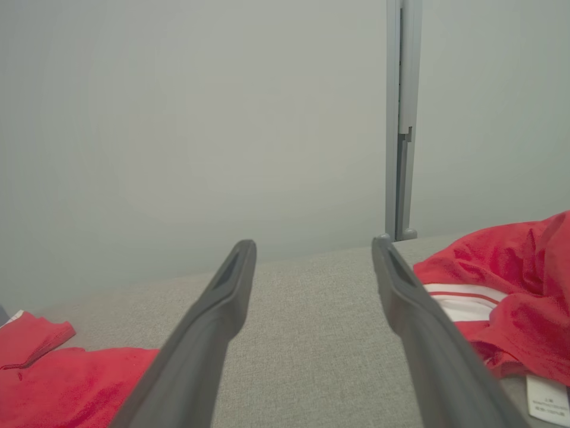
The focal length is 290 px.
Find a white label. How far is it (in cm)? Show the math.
Pixel: (547, 391)
Opposite edges: (527, 401), (568, 401)
Apparent span = 568 - 527 = 41 px
Actual span ~ 2.9 cm
Distance from the camera = focal length * actual span / apparent span = 290 * 2.9 / 41 = 20.5 cm
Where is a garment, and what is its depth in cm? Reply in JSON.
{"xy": [565, 290], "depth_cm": 20.0}
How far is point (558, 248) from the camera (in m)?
0.223
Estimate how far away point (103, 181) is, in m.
0.563
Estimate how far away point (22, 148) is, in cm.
50.9
